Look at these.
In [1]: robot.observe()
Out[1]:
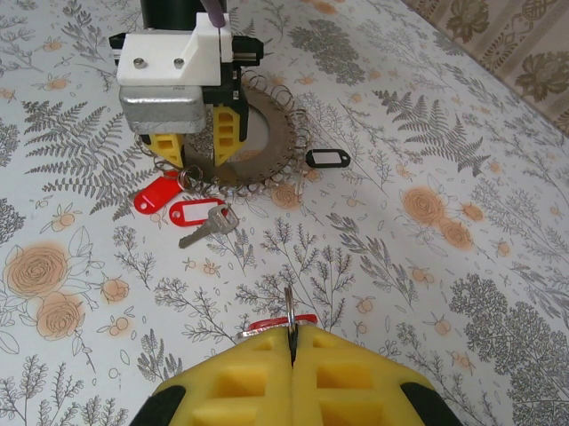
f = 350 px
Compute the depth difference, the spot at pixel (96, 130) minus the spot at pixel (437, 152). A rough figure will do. -7 centimeters
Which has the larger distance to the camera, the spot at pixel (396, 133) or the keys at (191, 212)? the spot at pixel (396, 133)
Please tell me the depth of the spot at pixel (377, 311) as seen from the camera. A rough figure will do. 29 centimeters
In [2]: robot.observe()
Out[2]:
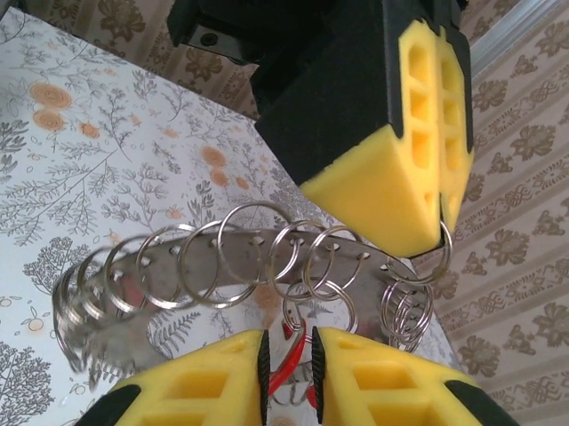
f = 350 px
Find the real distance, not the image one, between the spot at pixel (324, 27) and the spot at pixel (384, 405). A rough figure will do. 10 centimeters
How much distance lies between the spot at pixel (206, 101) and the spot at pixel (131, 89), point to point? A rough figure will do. 13 centimeters
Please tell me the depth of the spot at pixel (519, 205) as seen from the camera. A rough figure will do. 61 centimeters
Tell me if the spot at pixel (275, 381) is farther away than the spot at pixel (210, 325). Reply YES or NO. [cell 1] NO
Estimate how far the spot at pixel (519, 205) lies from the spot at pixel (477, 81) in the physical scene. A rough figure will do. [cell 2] 29 centimeters
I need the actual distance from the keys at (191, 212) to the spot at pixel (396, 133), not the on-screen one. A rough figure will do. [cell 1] 25 centimeters
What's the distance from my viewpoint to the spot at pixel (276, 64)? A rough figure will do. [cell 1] 41 centimeters
